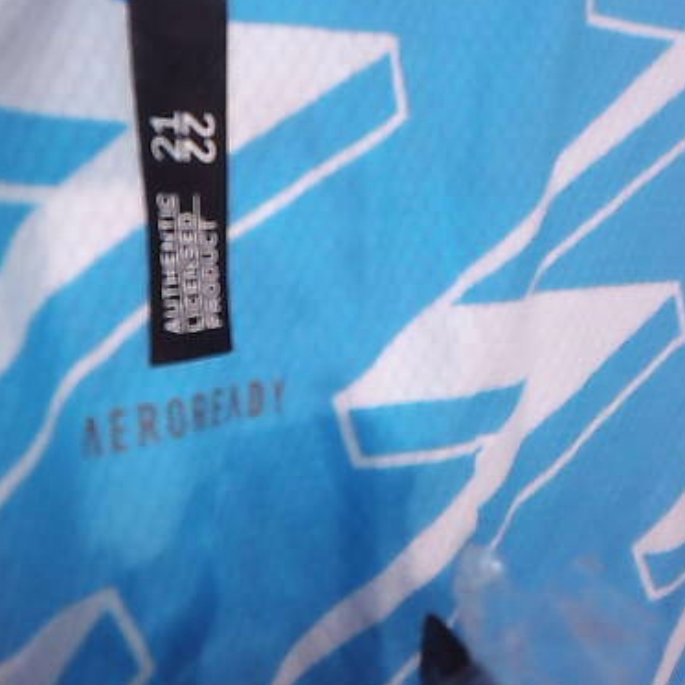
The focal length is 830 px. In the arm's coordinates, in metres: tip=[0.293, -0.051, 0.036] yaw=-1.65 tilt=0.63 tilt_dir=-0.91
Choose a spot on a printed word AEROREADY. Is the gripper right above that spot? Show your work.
Printed word AEROREADY: at (186, 419)
Going straight down, the gripper lands at: (118, 602)
Error right in the image ≈ 0.010 m
Error up in the image ≈ 0.023 m
Image right, in the arm's axes = (cos(yaw), sin(yaw)) = (cos(-1.65), sin(-1.65)) = (-0.079, -0.997)
Image up, in the arm's axes = (-sin(yaw), cos(yaw)) = (0.997, -0.079)
Move = error right × image right + error up × image up = 0.010 × (-0.079, -0.997) + 0.023 × (0.997, -0.079) = (0.022, -0.012) m
Goal = tip + move = (0.293, -0.051) + (0.022, -0.012) = (0.315, -0.063) m
Length of the move = √(0.022² + (-0.012)²) = 0.025 m
Lined up (within 0.02 m)? 0.025 ≥ 0.02, so no
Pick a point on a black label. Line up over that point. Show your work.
Black label: at (179, 151)
Going straight down, the gripper lands at: (118, 602)
Error right in the image ≈ 0.007 m
Error up in the image ≈ 0.058 m
Image right, in the arm's axes = (cos(yaw), sin(yaw)) = (cos(-1.65), sin(-1.65)) = (-0.079, -0.997)
Image up, in the arm's axes = (-sin(yaw), cos(yaw)) = (0.997, -0.079)
Move = error right × image right + error up × image up = 0.007 × (-0.079, -0.997) + 0.058 × (0.997, -0.079) = (0.057, -0.012) m
Goal = tip + move = (0.293, -0.051) + (0.057, -0.012) = (0.350, -0.063) m
Length of the move = √(0.057² + (-0.012)²) = 0.058 m
Lined up to begin with (within 0.02 m)? 0.058 ≥ 0.02, so no
